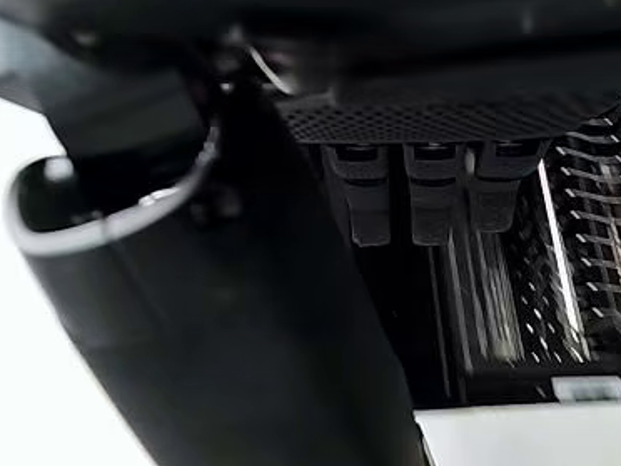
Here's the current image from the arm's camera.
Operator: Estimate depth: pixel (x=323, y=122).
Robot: 8.1 centimetres
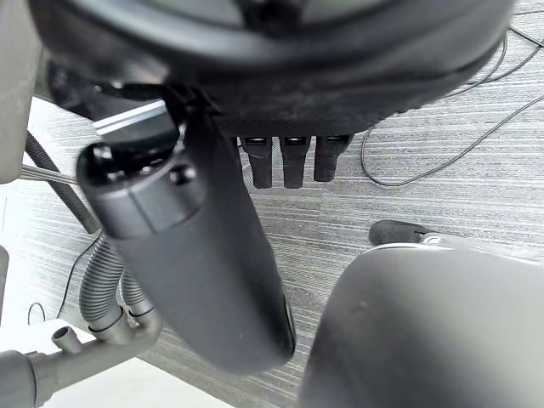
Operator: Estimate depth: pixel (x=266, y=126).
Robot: 7.9 centimetres
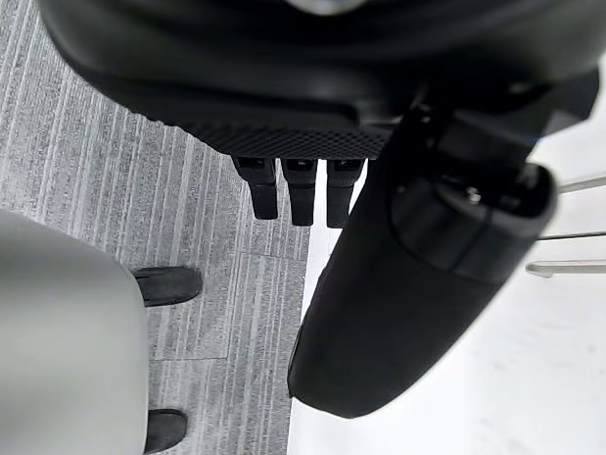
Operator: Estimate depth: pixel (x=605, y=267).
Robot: 19.1 centimetres
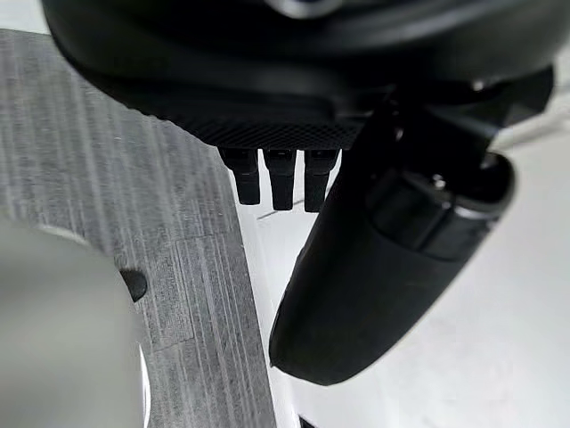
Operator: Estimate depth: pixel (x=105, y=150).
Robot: 53.2 centimetres
